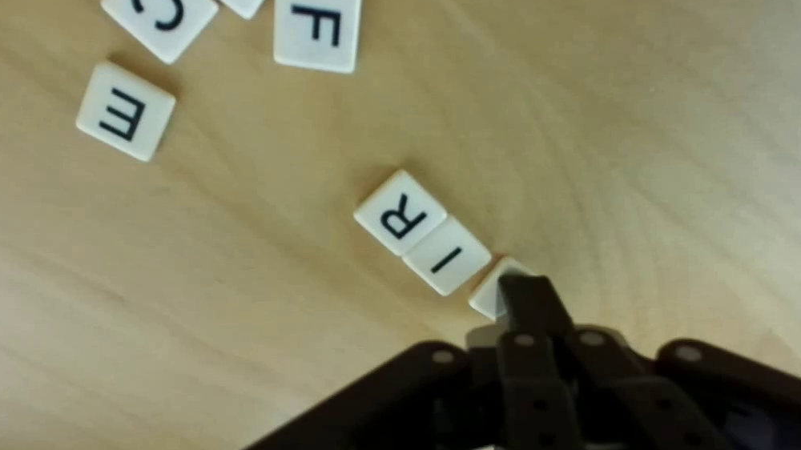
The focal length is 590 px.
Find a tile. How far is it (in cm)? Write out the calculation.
Location: (124, 114)
Edge pixels: (107, 144), (140, 78)
Size in pixels = sqrt((140 - 107)^2 + (144 - 78)^2) = 74 px
Physical size: about 1.9 cm
Depth = focal length * physical size / size in pixels = 590 * 1.9 / 74 = 15.1 cm
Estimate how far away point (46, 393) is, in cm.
18.7
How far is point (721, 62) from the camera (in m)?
0.145
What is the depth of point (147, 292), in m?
0.171
